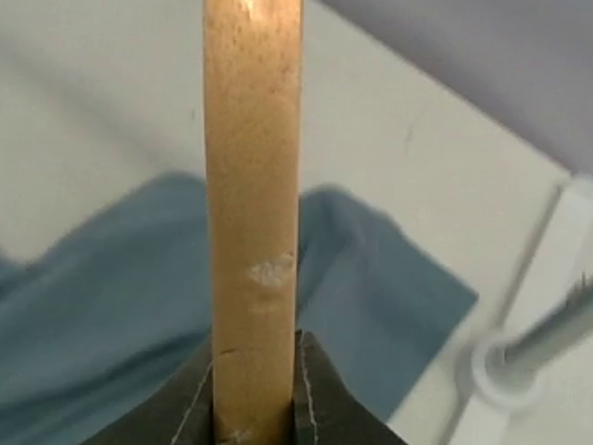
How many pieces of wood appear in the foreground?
One piece
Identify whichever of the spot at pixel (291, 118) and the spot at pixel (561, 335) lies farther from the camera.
Of the spot at pixel (291, 118) and the spot at pixel (561, 335), the more remote from the camera is the spot at pixel (561, 335).
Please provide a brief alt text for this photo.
A wooden bar is seen close up above a blue-grey cloth on a pale surface.
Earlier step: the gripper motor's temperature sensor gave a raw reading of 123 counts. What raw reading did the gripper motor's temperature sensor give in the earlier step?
The sensor gave a raw reading of 123 counts.
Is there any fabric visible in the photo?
Yes, a piece of fabric is visible.
